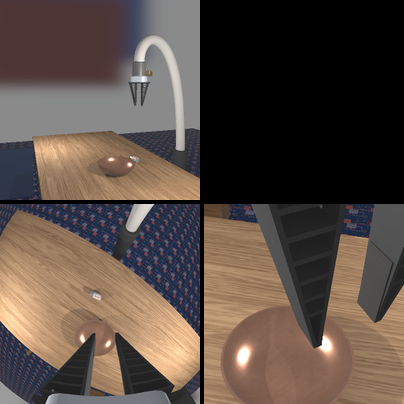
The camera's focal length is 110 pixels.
Weighing the surface at 125,309 against the surface at 93,239 for camera distance, the nearer is the surface at 125,309.
Weighing the surface at 58,216 against the battery located at 95,295 for camera distance, the nearer is the battery located at 95,295.
Weighing the surface at 41,349 against the surface at 174,274 for camera distance, the nearer is the surface at 41,349.
Weighing the surface at 136,267 against the surface at 113,353 for camera distance, the nearer is the surface at 113,353.
Judging by eye, the bowl located at 101,334 is twenty inches from the camera.
